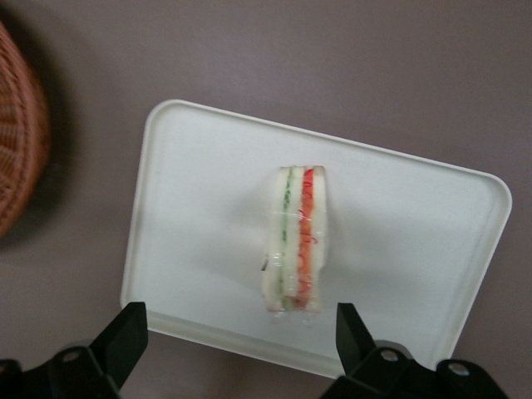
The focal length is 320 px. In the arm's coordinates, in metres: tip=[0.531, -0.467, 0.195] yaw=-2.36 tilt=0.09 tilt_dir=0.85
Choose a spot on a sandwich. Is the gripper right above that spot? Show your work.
Sandwich: pixel (297, 241)
Where the gripper would land: (266, 238)
Error right in the picture ≈ 0.027 m
Error up in the picture ≈ -0.001 m
Picture right, in the arm's axes = (cos(yaw), sin(yaw)) = (cos(-2.36), sin(-2.36)) = (-0.710, -0.704)
Picture up, in the arm's axes = (-sin(yaw), cos(yaw)) = (0.704, -0.710)
Move = error right * picture right + error up * picture up = 0.027 * (-0.710, -0.704) + (-0.001) * (0.704, -0.710) = (-0.020, -0.018) m
Goal = tip + move = (0.531, -0.467) + (-0.020, -0.018) = (0.511, -0.485) m
Length of the move = sqrt((-0.020)^2 + (-0.018)^2) = 0.027 m
Lined up (within 0.02 m)? 0.027 >= 0.02, so no
